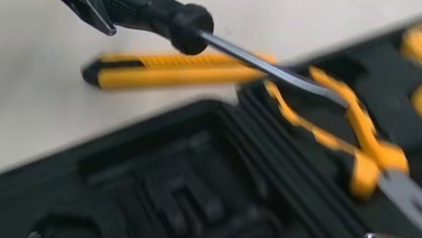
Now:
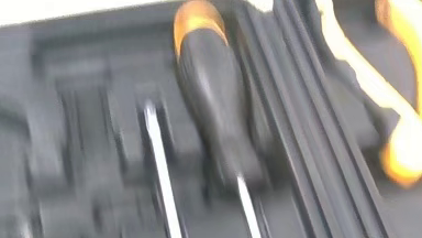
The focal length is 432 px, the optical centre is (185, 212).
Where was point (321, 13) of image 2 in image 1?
[274, 99]
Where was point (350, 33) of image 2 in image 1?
[296, 108]
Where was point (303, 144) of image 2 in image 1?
[294, 188]
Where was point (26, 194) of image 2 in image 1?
out of view
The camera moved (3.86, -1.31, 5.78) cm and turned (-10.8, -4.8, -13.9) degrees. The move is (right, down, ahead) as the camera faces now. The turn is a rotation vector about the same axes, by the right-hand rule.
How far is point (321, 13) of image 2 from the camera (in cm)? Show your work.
In image 1: (274, 99)
Lens distortion: small
Without the rotation = (274, 99) rotated by (10.8, 4.8, 13.9) degrees = (357, 36)
Shift in x = 357 - 321 = 36 px
Pixels from centre = 357 - 185 = 172 px
Depth = (focal length · move right - pixels from centre · move ahead) / shift = (432 · 3.86 - 172 · 5.78) / 36 = (1667.52 - 994.16) / 36 = 673.36 / 36 = 18.7 cm
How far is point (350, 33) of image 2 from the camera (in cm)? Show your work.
In image 1: (296, 108)
Lens distortion: small
Without the rotation = (296, 108) rotated by (10.8, 4.8, 13.9) degrees = (378, 51)
Shift in x = 378 - 350 = 28 px
Pixels from centre = 378 - 185 = 193 px
Depth = (focal length · move right - pixels from centre · move ahead) / shift = (432 · 3.86 - 193 · 5.78) / 28 = (1667.52 - 1115.54) / 28 = 551.98 / 28 = 19.7 cm
